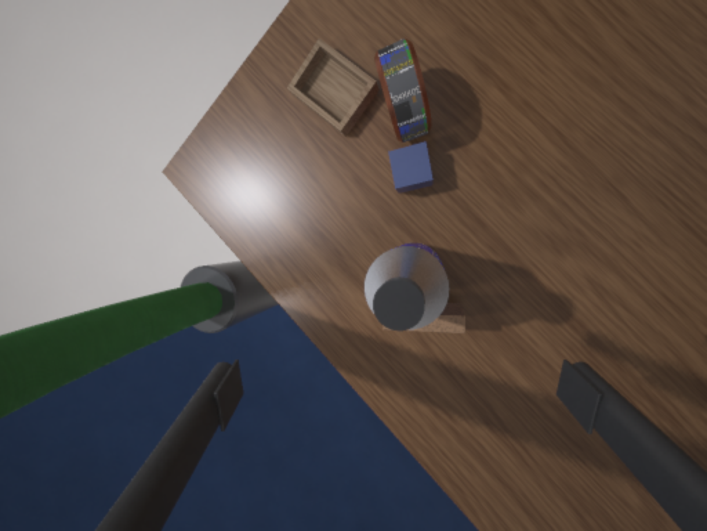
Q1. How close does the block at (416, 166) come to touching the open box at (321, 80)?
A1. Roughly 6.1 centimeters.

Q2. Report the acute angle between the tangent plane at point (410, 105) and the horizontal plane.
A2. Roughly 38°.

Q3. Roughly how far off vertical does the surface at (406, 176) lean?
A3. Roughly 89°.

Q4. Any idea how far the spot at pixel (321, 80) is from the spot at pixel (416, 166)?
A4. Roughly 15.8 centimeters.

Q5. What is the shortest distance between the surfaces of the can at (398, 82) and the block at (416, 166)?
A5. Roughly 0.5 centimeters.

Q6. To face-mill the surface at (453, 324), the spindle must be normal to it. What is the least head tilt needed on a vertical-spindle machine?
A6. Roughly 0°.

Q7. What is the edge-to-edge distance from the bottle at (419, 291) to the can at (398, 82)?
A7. Roughly 10.2 centimeters.

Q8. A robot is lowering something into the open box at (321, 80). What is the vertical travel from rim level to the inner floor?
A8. Roughly 1.6 centimeters.

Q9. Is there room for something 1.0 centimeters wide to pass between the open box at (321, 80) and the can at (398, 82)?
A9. No.

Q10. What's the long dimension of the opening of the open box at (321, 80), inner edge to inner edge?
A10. Roughly 6.9 centimeters.

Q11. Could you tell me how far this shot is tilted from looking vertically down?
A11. Roughly 15°.

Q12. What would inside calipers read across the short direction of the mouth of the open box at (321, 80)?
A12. Roughly 5.0 centimeters.

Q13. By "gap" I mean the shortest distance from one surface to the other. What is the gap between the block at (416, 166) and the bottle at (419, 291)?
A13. Roughly 5.8 centimeters.

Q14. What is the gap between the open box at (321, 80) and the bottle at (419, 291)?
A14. Roughly 14.2 centimeters.

